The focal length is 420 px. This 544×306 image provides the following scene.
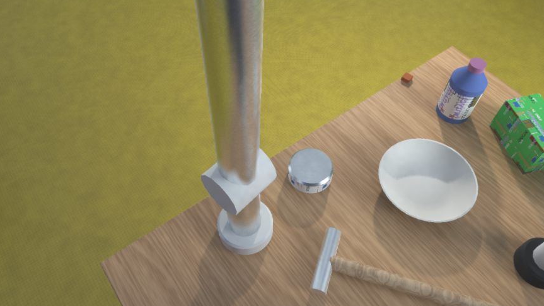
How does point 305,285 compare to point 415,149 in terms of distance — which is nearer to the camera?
point 305,285

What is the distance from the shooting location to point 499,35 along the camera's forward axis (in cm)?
242.9

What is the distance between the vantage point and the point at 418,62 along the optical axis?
90.88 inches

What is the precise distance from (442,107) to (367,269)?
392 mm

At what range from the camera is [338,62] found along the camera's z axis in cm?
231.5

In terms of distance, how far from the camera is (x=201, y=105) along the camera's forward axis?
214.7 centimetres

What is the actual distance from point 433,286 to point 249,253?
11.85 inches

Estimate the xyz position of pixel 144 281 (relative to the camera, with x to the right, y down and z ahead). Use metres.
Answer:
(-0.214, 0.214, 0.708)

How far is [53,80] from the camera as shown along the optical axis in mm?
2251

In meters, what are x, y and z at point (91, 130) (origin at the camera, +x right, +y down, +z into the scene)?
(-0.883, -0.111, 2.063)

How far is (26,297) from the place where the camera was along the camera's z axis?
1.617m

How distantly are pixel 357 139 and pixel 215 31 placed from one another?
576mm

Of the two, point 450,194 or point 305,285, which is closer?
point 305,285

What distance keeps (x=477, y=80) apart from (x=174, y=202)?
136.4 cm

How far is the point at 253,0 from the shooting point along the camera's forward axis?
1.060 feet

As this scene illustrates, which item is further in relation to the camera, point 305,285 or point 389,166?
point 389,166

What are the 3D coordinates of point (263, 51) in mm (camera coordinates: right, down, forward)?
(-49, -566, 2365)

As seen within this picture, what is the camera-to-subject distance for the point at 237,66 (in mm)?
374

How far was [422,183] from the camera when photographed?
0.805 m

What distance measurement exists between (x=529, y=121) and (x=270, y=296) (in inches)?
22.54

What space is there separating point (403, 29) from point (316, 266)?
82.44 inches
